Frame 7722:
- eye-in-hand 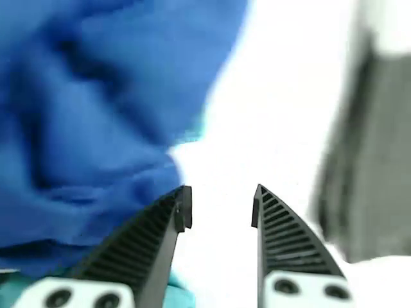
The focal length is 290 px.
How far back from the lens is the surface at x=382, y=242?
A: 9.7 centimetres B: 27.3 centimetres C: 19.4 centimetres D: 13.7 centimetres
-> C
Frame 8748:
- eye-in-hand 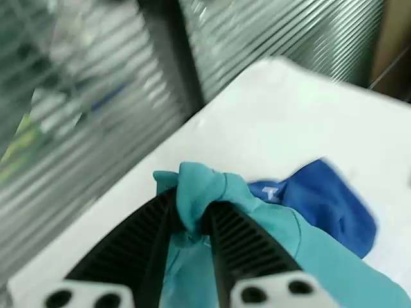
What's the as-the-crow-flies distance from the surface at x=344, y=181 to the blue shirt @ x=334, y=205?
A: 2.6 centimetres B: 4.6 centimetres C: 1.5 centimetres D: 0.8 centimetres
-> B
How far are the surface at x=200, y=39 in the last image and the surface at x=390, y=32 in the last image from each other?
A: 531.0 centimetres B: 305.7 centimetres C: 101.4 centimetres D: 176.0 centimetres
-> C
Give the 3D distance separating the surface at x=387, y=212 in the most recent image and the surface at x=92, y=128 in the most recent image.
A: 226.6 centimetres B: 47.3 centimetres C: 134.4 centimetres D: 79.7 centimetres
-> B
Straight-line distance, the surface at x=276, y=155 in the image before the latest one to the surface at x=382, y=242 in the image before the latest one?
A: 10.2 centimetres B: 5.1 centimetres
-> A
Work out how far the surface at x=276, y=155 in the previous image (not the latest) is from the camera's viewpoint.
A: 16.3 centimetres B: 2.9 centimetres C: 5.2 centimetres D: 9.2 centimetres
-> A
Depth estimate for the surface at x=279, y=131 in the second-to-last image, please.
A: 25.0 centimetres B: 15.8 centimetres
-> B
